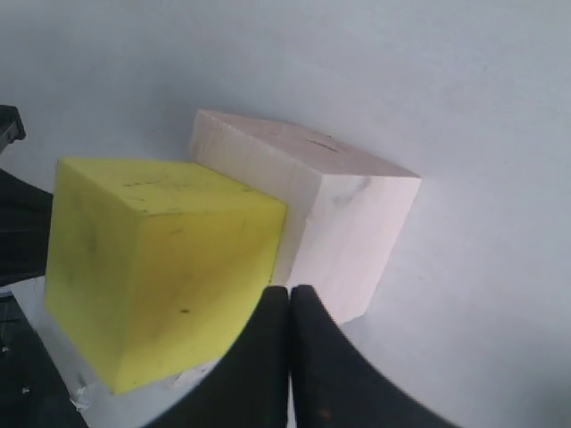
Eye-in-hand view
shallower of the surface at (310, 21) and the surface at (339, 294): the surface at (339, 294)
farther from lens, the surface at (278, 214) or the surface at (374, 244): the surface at (374, 244)
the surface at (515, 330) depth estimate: 189 millimetres
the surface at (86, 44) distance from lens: 446 millimetres
